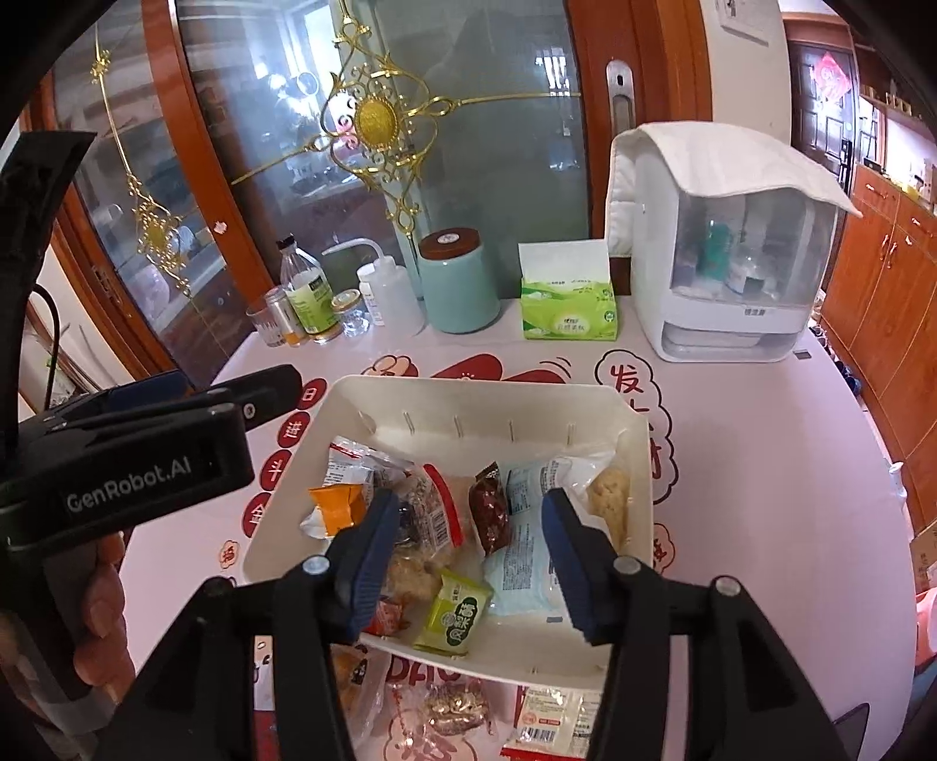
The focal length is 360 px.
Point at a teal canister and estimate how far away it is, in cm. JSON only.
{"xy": [460, 297], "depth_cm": 48.1}
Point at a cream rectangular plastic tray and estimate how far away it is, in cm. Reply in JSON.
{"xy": [457, 426], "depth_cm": 38.7}
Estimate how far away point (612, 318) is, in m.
0.43
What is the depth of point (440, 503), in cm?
29.7
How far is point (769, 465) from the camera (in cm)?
29.2
